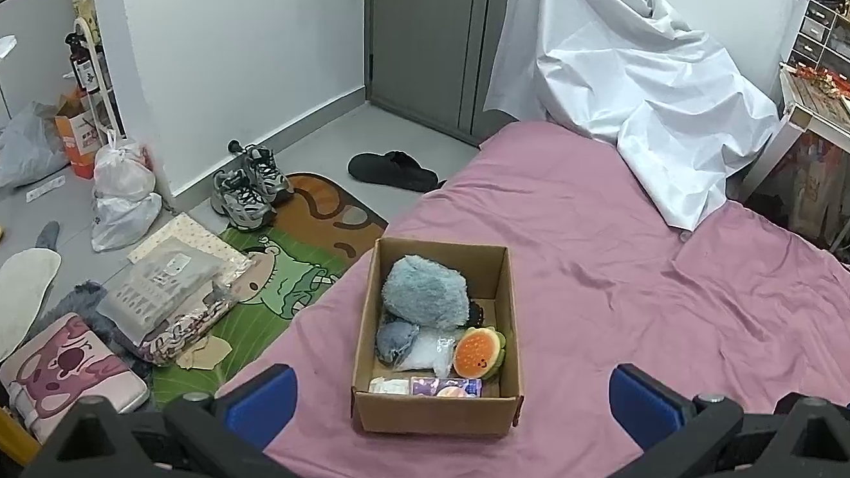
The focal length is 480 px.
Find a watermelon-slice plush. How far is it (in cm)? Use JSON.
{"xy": [479, 353], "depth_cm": 48.7}
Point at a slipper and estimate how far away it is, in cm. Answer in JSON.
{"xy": [396, 170], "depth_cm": 145.7}
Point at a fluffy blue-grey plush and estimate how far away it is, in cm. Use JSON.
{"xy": [425, 291], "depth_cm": 49.5}
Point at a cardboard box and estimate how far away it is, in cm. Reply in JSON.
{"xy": [436, 420], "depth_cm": 43.3}
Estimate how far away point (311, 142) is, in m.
1.639
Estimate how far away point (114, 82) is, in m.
1.073
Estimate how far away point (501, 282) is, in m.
0.560
